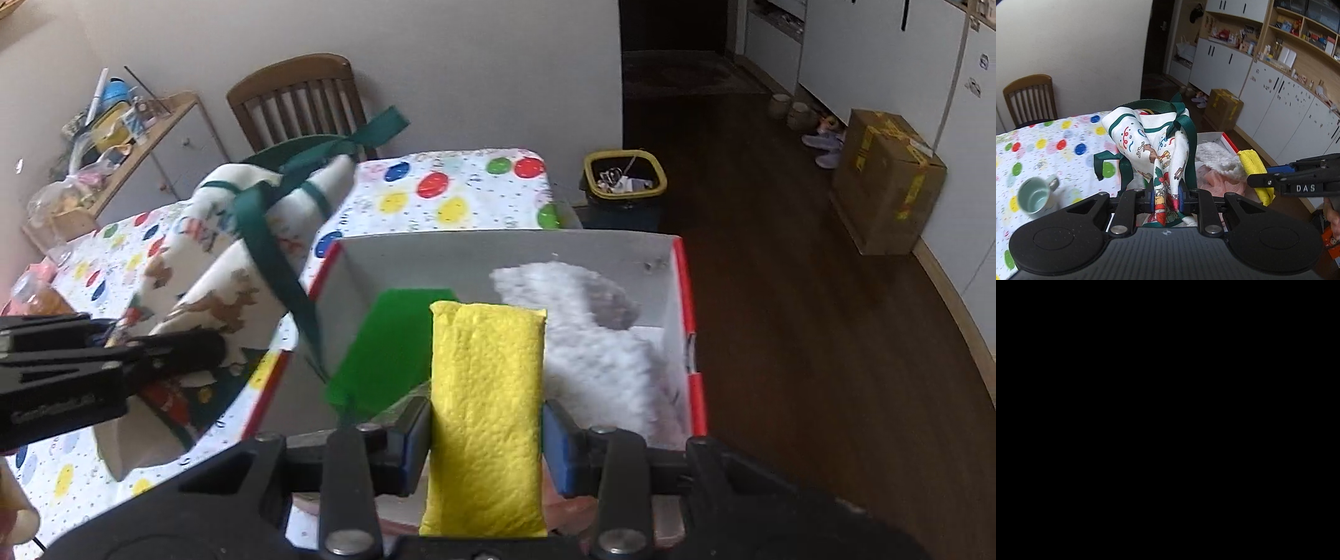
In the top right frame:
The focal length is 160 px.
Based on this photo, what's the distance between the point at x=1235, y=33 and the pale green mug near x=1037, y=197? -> 256.5 centimetres
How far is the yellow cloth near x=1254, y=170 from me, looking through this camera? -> 19.2 centimetres
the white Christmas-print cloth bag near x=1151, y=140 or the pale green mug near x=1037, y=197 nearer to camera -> the white Christmas-print cloth bag
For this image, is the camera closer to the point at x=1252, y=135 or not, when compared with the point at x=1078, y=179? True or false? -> false
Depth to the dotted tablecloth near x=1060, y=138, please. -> 42.1 centimetres
